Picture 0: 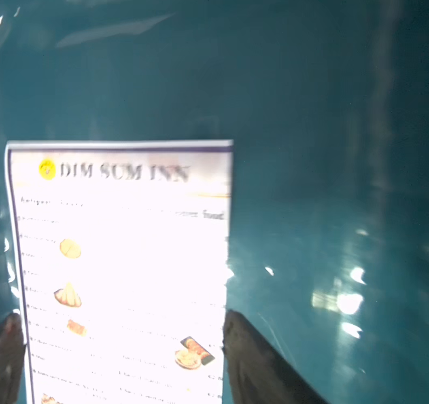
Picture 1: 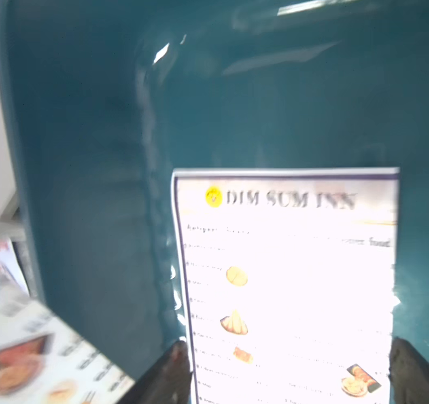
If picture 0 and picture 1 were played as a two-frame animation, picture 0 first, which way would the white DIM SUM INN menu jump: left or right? right
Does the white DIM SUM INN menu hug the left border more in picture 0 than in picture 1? yes
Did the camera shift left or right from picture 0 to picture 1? left
